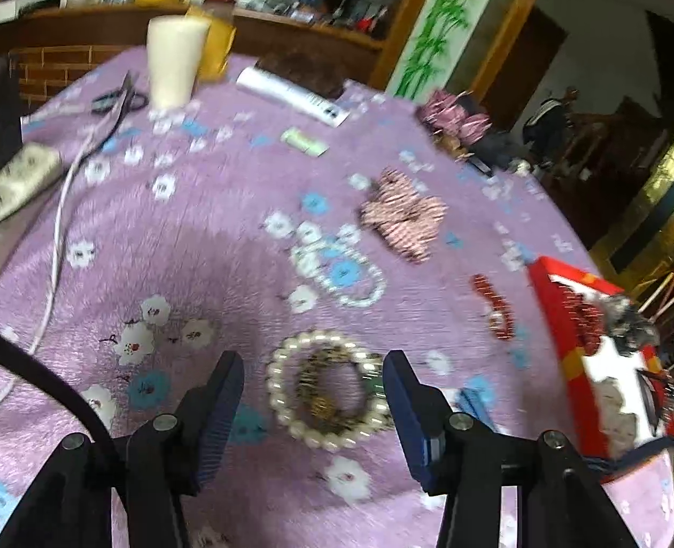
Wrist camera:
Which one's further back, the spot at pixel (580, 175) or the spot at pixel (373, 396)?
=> The spot at pixel (580, 175) sits farther back.
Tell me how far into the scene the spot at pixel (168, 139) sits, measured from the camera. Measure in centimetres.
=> Around 26.7cm.
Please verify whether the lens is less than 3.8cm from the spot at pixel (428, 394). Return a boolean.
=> False
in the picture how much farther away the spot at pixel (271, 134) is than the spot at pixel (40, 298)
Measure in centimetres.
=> My estimate is 19.4cm.
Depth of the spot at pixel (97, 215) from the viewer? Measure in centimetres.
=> Somewhere near 18.7cm.
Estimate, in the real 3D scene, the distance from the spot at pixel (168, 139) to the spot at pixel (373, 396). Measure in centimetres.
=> Roughly 28.5cm.
